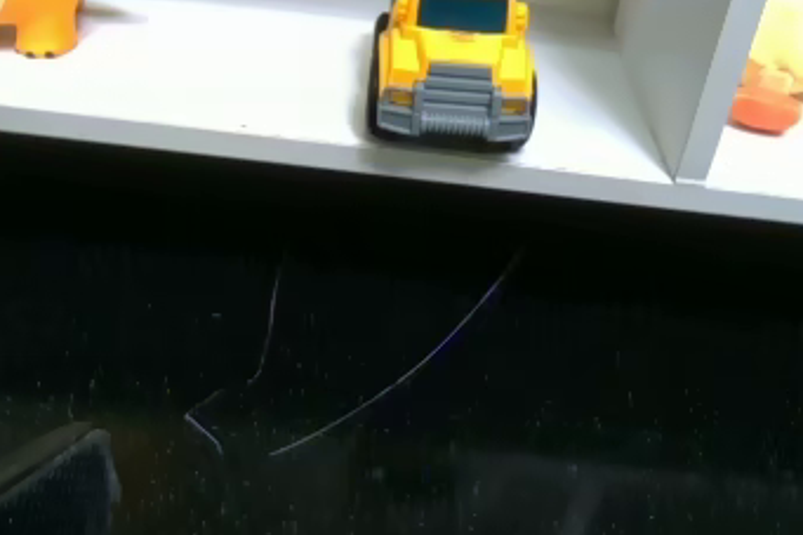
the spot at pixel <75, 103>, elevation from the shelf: 0 centimeters
